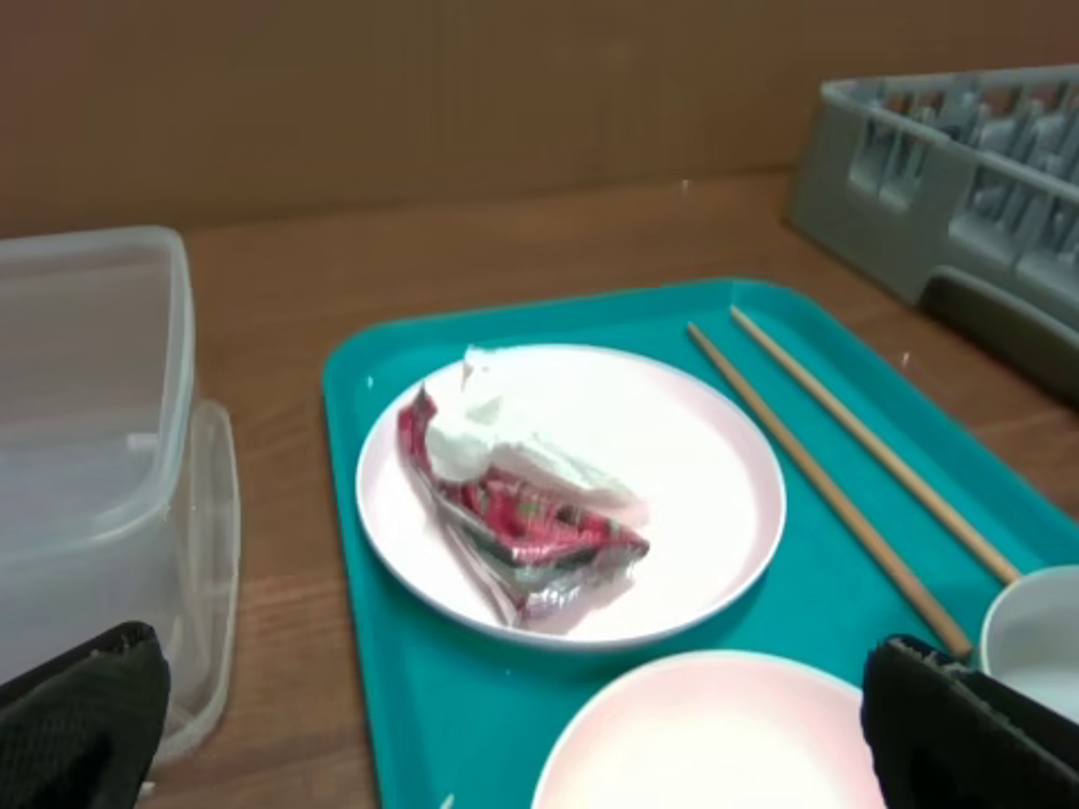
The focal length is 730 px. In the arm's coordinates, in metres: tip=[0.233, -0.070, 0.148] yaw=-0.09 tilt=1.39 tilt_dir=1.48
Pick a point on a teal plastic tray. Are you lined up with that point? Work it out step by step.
Teal plastic tray: at (475, 697)
Where the gripper would land if lowered straight down: below the picture
Offset right in the picture ≈ -0.009 m
Offset up in the picture ≈ 0.090 m
Picture right, in the arm's axes = (cos(yaw), sin(yaw)) = (cos(-0.09), sin(-0.09)) = (0.996, -0.090)
Picture up, in the arm's axes = (-sin(yaw), cos(yaw)) = (0.090, 0.996)
Move = offset right × picture right + offset up × picture up = -0.009 × (0.996, -0.090) + 0.090 × (0.090, 0.996) = (-0.001, 0.090) m
New position = tip + move = (0.233, -0.070) + (-0.001, 0.090) = (0.232, 0.020) m
Distance to move = √((-0.001)² + 0.090²) = 0.090 m
Lined up (within 0.02 m)? 0.090 ≥ 0.02, so no
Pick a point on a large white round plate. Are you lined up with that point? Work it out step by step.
Large white round plate: at (693, 459)
Where the gripper would land if lowered straight down: below the picture
Offset right in the picture ≈ 0.088 m
Offset up in the picture ≈ 0.209 m
Picture right, in the arm's axes = (cos(yaw), sin(yaw)) = (cos(-0.09), sin(-0.09)) = (0.996, -0.090)
Picture up, in the arm's axes = (-sin(yaw), cos(yaw)) = (0.090, 0.996)
Move = offset right × picture right + offset up × picture up = 0.088 × (0.996, -0.090) + 0.209 × (0.090, 0.996) = (0.106, 0.200) m
New position = tip + move = (0.233, -0.070) + (0.106, 0.200) = (0.339, 0.130) m
Distance to move = √(0.106² + 0.200²) = 0.226 m
Lined up (within 0.02 m)? 0.226 ≥ 0.02, so no
